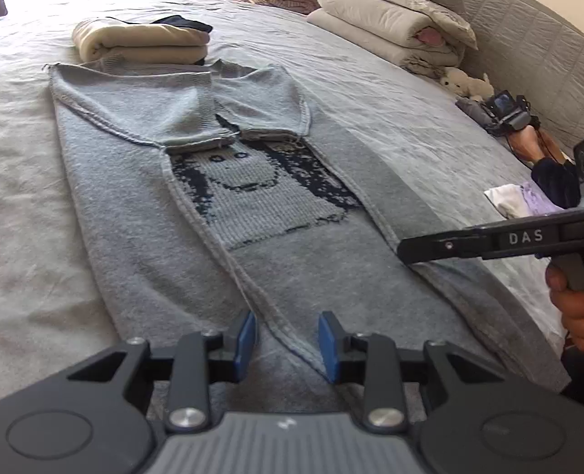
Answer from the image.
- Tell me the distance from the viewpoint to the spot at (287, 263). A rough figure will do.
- 0.20 m
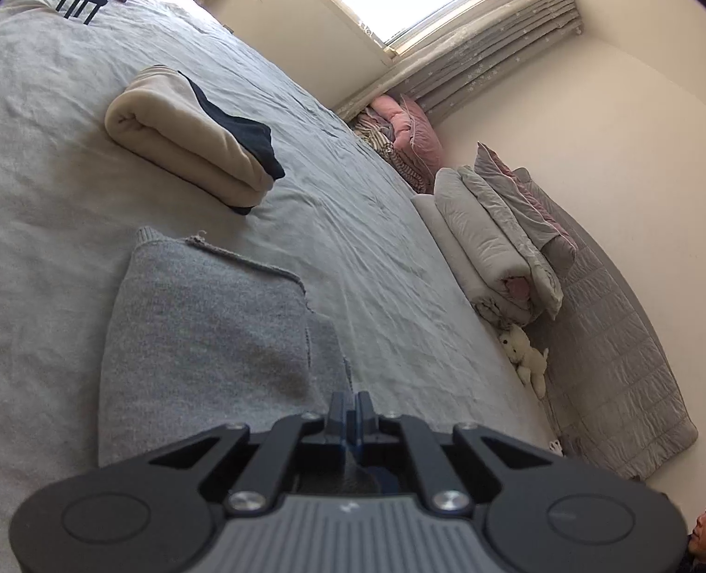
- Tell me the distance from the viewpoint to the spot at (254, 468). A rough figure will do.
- 0.07 m
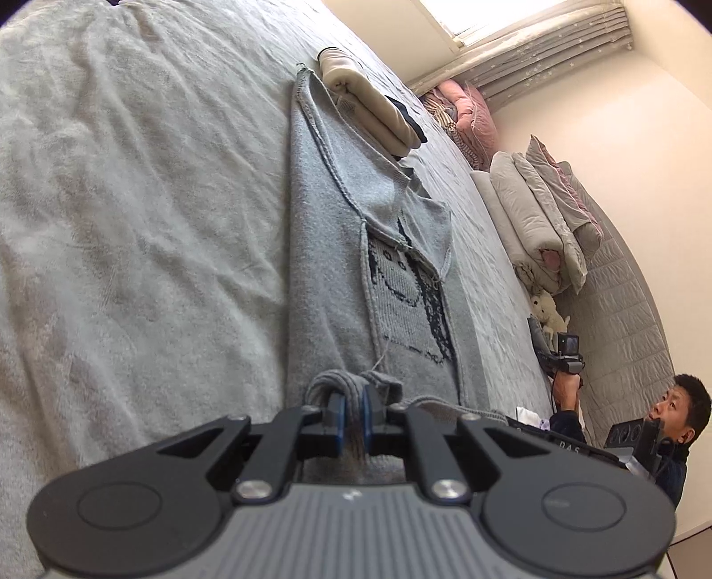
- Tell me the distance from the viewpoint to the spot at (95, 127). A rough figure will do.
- 0.11 m
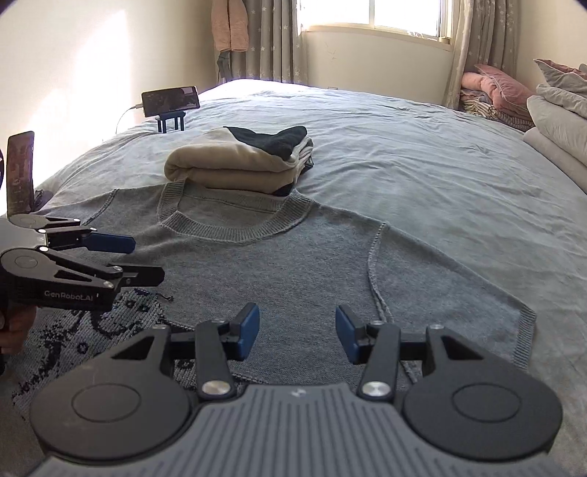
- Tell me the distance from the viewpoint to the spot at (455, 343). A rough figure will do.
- 0.07 m
